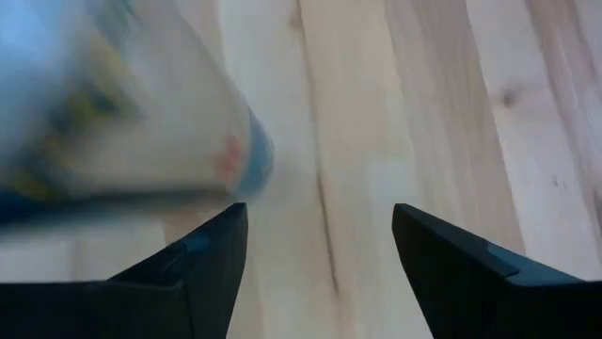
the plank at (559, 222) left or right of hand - Right.
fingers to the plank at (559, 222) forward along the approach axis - 3.6 cm.
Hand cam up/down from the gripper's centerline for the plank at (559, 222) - Down.
